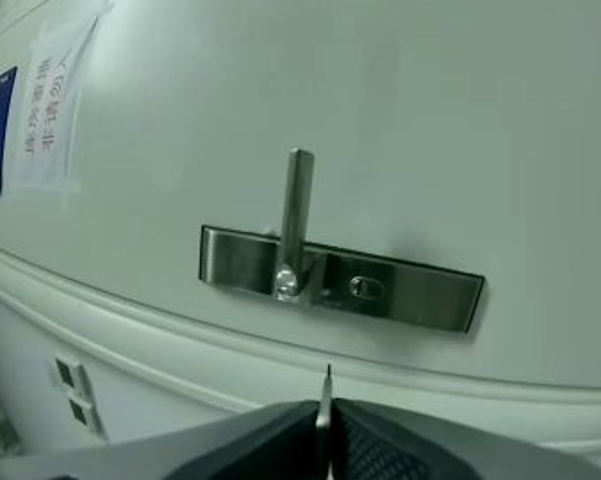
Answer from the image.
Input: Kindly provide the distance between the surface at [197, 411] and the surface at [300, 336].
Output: 23.4cm or so.
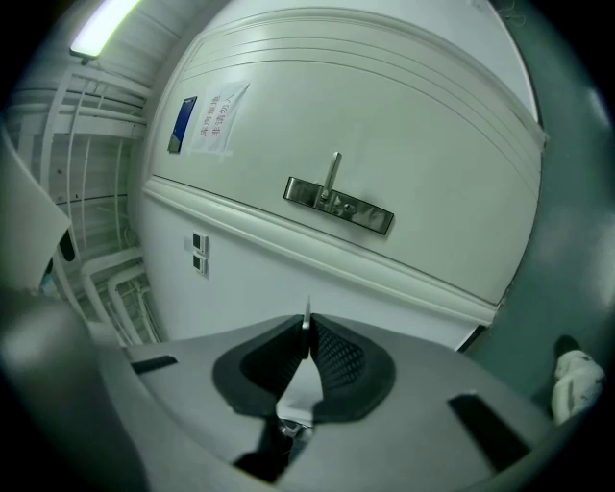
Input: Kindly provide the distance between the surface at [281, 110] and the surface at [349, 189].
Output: 34.4cm or so.
